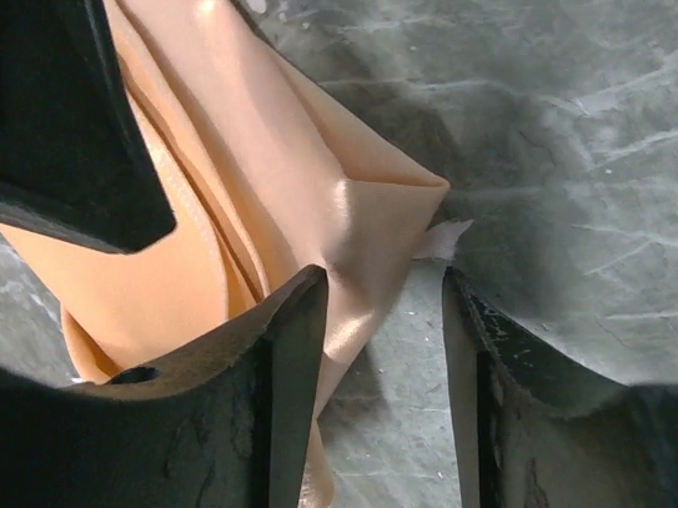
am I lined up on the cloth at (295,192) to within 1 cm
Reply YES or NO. NO
